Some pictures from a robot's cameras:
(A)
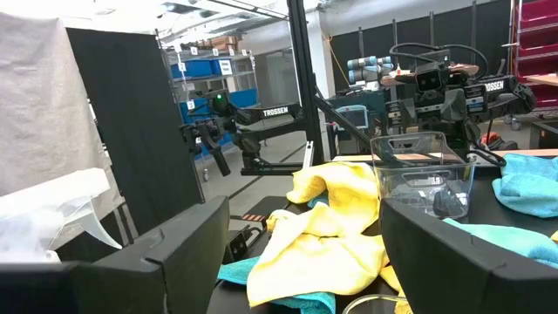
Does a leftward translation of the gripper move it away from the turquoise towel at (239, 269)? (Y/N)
N

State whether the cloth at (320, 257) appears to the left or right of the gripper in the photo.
right

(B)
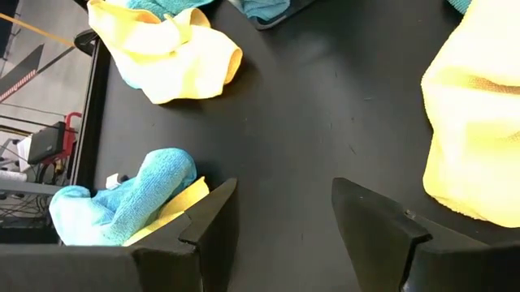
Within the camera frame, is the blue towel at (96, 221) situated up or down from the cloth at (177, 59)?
down

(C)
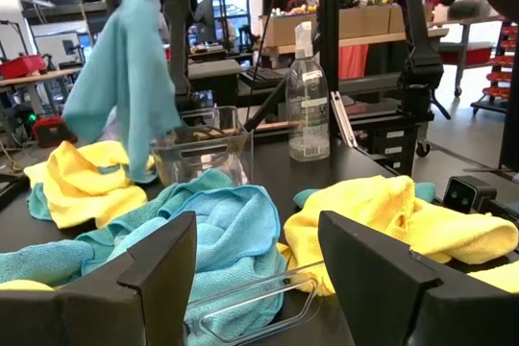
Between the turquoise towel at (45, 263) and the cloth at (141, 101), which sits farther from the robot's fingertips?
cloth

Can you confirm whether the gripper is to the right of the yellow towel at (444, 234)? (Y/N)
N

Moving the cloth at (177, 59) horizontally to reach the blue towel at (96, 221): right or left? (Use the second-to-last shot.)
left

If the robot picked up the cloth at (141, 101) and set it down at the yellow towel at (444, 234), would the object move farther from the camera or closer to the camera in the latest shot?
closer

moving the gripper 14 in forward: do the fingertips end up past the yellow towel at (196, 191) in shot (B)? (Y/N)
Y

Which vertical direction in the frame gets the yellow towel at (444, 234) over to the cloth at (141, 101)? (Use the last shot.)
up

